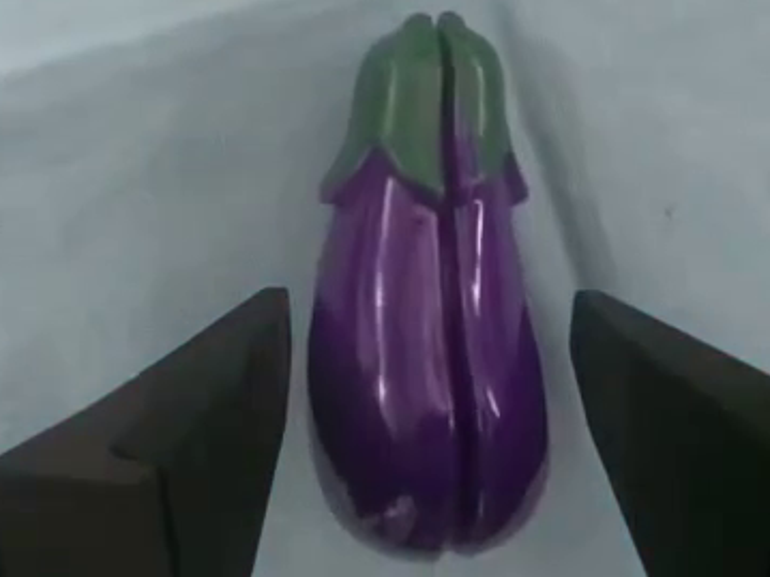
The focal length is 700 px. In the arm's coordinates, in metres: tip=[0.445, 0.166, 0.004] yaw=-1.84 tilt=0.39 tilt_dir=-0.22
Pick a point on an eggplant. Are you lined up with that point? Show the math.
Eggplant: pixel (425, 299)
Where the gripper would land: (446, 327)
Gap right in the picture ~ -0.004 m
Gap up in the picture ~ 0.006 m
Picture right, in the arm's axes = (cos(yaw), sin(yaw)) = (cos(-1.84), sin(-1.84)) = (-0.266, -0.964)
Picture up, in the arm's axes = (-sin(yaw), cos(yaw)) = (0.964, -0.266)
Move = gap right * picture right + gap up * picture up = -0.004 * (-0.266, -0.964) + 0.006 * (0.964, -0.266) = (0.007, 0.002) m
Target = tip + move = (0.445, 0.166) + (0.007, 0.002) = (0.452, 0.168) m
Length of the move = sqrt(0.007**2 + 0.002**2) = 0.007 m
Lined up (within 0.02 m)? 0.007 < 0.02, so yes
